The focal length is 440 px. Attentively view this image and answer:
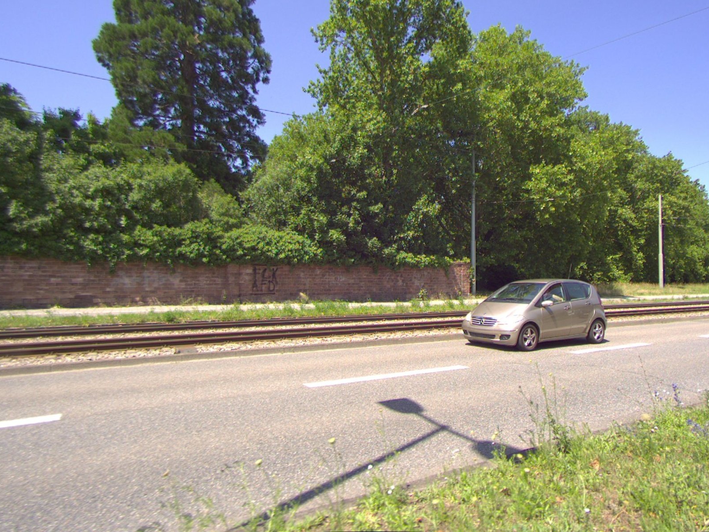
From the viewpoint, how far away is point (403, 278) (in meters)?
26.3

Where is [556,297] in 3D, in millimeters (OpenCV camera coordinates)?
(4821, 716, 10148)

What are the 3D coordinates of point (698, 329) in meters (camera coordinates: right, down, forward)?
(10.34, 1.82, 12.59)

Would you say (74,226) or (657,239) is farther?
(657,239)

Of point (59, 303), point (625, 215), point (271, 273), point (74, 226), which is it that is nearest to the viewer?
point (59, 303)

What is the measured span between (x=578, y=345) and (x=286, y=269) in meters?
16.2

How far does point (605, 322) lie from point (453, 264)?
1709 centimetres

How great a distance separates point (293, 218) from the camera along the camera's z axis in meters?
23.4

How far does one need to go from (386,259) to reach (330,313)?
11.1 m

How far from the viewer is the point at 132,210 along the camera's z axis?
65.8ft

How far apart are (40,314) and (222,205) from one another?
9787mm

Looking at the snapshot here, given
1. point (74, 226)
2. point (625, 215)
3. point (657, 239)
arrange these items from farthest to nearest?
1. point (625, 215)
2. point (657, 239)
3. point (74, 226)

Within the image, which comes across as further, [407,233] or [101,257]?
[407,233]

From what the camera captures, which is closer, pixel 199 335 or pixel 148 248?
pixel 199 335

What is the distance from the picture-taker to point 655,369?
22.0 ft

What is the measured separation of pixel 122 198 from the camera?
19.8 m

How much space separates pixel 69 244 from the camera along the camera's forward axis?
1865 cm

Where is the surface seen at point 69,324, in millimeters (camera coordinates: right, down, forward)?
(-7931, 1573, 12606)

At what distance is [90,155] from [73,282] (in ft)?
19.1

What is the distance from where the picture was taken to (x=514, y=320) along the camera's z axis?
33.0ft

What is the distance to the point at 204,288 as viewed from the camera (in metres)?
21.3

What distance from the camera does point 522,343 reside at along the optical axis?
979 cm

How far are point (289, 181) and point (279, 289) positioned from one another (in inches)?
238
